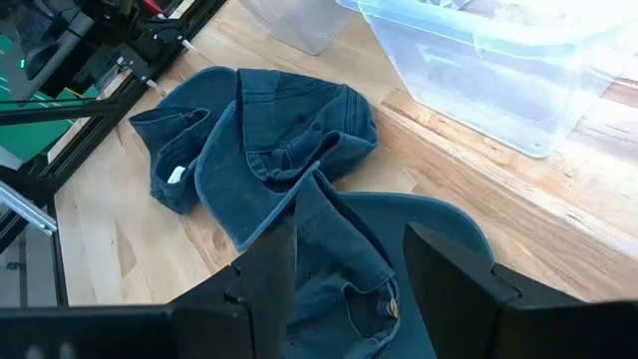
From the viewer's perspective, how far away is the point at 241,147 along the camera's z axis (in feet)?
1.26

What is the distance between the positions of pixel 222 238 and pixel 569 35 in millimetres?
361

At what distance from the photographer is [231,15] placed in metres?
0.64

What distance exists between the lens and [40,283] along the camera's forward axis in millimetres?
536

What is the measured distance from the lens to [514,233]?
0.24 metres

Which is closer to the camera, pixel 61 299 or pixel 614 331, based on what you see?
pixel 614 331

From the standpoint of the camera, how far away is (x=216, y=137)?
0.38m

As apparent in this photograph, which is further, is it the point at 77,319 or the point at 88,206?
the point at 88,206

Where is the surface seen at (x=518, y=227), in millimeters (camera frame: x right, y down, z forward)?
(148, 36, 244)

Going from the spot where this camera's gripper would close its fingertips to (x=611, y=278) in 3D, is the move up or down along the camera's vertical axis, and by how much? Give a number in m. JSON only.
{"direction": "down", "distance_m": 0.045}

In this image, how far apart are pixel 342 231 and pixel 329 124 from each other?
5.35 inches

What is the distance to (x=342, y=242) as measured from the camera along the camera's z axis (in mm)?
256

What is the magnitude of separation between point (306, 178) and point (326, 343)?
0.14m

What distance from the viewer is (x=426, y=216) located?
252 mm

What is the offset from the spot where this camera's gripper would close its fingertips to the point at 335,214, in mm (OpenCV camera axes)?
(-2, 9, 150)

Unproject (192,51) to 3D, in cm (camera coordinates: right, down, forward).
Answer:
(-26.5, -25.9, 64.6)

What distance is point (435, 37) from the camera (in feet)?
0.63

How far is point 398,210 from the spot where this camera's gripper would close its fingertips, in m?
0.16

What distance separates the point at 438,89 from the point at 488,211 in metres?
0.11

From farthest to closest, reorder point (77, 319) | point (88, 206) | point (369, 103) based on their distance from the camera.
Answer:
point (88, 206) > point (369, 103) > point (77, 319)

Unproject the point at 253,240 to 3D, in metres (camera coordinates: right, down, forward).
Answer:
(-0.067, 0.057, 0.304)

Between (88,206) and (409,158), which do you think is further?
(88,206)

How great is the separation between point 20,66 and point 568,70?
4.346 feet

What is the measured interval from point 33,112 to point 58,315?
73.5 cm

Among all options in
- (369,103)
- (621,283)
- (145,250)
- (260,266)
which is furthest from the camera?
(145,250)

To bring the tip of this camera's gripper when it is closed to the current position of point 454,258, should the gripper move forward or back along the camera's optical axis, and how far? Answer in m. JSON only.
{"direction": "back", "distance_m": 0.032}

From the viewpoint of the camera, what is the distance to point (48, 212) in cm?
63.1
